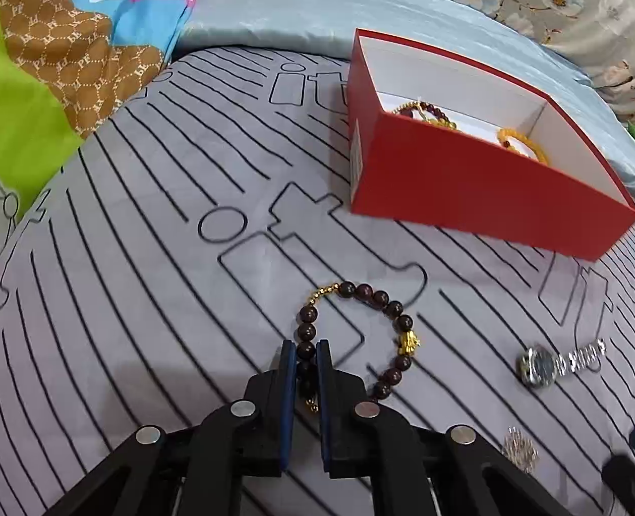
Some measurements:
Euclidean the red box near column 481, row 193–the watch near column 539, row 367:
10cm
3D dist the surface at column 172, row 278 to the surface at column 423, row 195:
13cm
Euclidean distance the surface at column 488, row 429 to the surface at column 447, row 350:
5cm
distance between the surface at column 139, row 131 and the surface at column 278, row 30:
21cm
the watch near column 539, row 367 camera depth:
13cm
